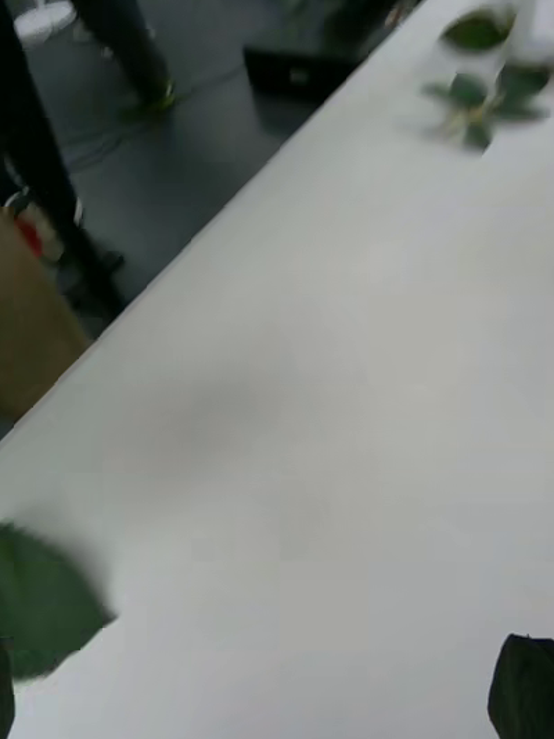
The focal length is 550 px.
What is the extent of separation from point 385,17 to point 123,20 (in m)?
0.97

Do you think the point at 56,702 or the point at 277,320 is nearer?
the point at 56,702

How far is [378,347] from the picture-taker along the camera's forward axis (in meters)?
0.39

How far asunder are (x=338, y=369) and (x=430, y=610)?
0.17 metres

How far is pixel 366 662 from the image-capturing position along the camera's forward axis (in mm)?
268

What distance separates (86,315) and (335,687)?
149.9 centimetres

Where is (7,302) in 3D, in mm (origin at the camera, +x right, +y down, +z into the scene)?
(-313, -78, 620)

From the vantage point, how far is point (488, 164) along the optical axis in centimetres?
49.2

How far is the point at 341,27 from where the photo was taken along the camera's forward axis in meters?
2.09

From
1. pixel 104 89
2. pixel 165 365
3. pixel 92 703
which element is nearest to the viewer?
pixel 92 703

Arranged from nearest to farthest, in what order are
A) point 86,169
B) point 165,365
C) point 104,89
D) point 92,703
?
point 92,703
point 165,365
point 86,169
point 104,89

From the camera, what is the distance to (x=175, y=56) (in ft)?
8.92

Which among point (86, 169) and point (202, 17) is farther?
point (202, 17)

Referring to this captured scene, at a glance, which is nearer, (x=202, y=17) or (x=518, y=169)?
(x=518, y=169)

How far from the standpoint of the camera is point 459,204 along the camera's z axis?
1.527 ft

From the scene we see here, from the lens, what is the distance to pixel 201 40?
2.77m

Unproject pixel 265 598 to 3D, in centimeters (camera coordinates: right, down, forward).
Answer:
(-0.7, 12.7, 29.7)

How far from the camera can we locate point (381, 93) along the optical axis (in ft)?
1.98

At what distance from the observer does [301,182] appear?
0.53 meters

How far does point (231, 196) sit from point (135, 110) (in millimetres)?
939

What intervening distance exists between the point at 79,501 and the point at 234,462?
0.358ft

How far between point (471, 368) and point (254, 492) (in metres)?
0.16

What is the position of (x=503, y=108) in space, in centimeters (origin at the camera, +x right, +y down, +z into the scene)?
(21.8, -25.1, 53.5)
